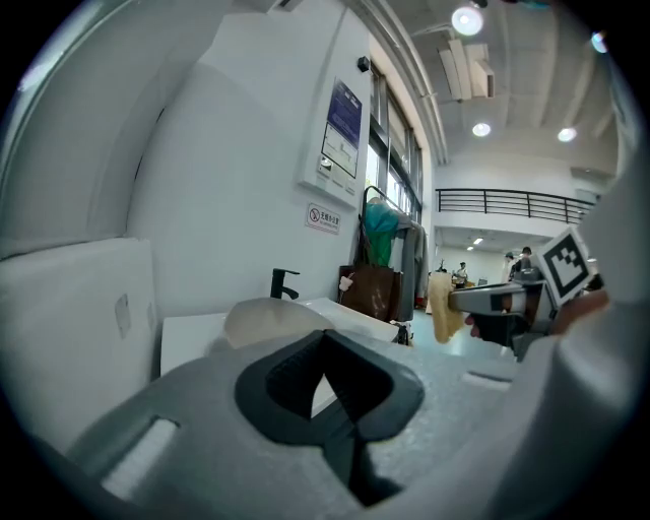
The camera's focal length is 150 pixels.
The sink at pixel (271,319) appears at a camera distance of forty-seven centimetres.
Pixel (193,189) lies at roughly thirty-five centimetres from the camera.
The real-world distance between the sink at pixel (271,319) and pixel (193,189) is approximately forty-eight centimetres.
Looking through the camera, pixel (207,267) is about forty-two centimetres away.
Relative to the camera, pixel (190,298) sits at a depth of thirty-eight centimetres.
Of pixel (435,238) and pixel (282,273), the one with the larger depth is pixel (435,238).
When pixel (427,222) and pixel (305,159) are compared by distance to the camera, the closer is pixel (305,159).
